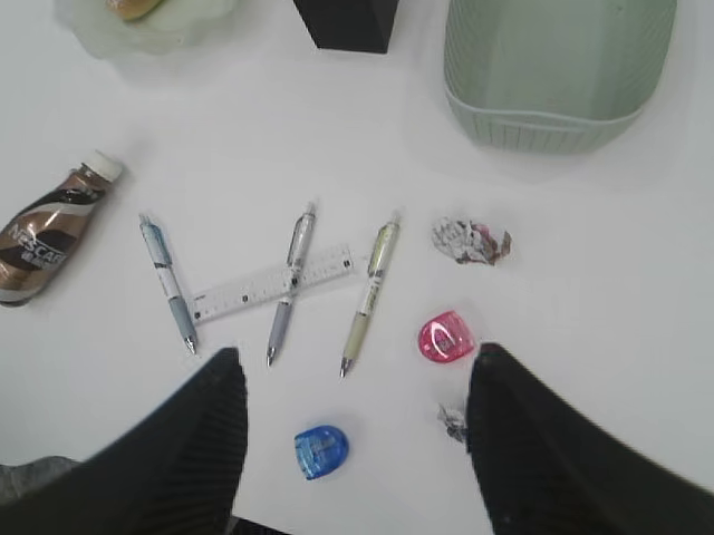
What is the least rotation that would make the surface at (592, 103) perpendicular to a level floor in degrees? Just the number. 84
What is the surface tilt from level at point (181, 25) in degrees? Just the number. 5
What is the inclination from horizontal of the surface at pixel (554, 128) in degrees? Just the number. 87
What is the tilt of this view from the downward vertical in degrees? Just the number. 17
